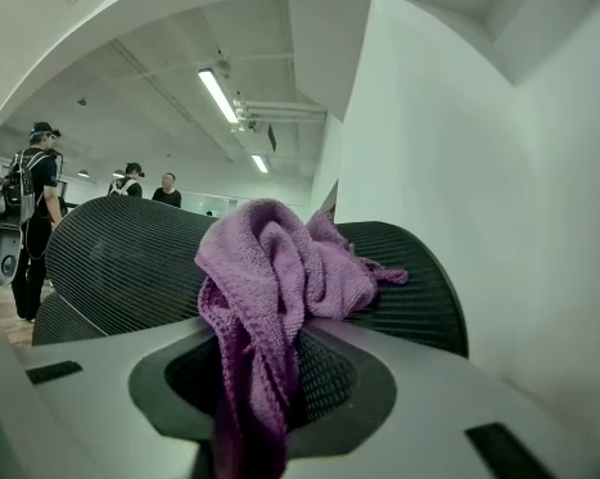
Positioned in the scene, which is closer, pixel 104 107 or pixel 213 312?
pixel 213 312

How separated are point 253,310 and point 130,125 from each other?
17.018 feet

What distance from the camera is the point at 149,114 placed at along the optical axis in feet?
9.046

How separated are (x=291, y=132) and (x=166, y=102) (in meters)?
2.453

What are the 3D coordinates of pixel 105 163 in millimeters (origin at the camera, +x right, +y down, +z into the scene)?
(-5159, -1993, 3463)

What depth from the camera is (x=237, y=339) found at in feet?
0.270

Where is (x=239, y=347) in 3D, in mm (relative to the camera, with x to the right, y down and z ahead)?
(-27, 52, 84)

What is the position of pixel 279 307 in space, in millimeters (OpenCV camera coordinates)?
(-9, 33, 93)

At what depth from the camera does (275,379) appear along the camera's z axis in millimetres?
85

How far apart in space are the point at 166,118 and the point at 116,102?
108.2cm

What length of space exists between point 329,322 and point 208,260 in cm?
6.9

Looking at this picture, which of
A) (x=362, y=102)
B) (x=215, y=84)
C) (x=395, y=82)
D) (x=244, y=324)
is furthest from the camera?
(x=215, y=84)

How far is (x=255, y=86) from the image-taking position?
233.2cm

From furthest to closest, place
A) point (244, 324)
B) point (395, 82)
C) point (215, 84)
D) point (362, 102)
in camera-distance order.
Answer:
1. point (215, 84)
2. point (362, 102)
3. point (395, 82)
4. point (244, 324)

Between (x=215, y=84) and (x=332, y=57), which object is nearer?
(x=332, y=57)

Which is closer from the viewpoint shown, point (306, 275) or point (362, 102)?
point (306, 275)

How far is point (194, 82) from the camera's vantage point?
2.206m

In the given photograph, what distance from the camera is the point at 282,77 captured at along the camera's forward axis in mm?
2128

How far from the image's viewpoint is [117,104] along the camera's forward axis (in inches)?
87.15

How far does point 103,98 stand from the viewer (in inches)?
76.56

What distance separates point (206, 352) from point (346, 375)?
2.32 inches

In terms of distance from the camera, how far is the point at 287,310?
0.093 metres

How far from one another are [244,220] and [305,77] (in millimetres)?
641
